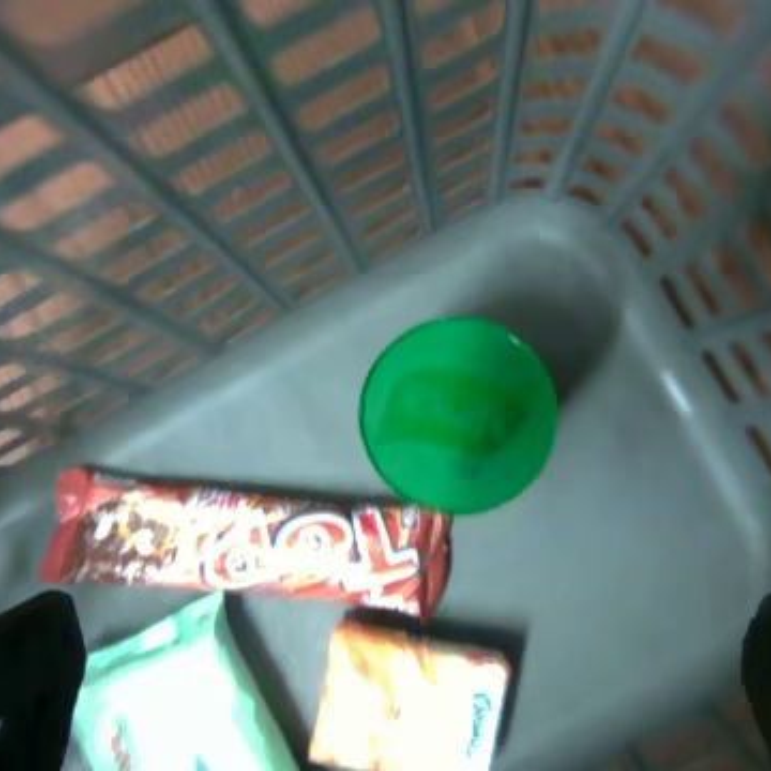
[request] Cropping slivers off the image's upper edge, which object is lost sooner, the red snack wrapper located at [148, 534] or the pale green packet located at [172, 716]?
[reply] The red snack wrapper.
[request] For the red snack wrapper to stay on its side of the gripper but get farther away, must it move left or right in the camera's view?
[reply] Left.
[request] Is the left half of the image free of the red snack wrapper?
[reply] No.
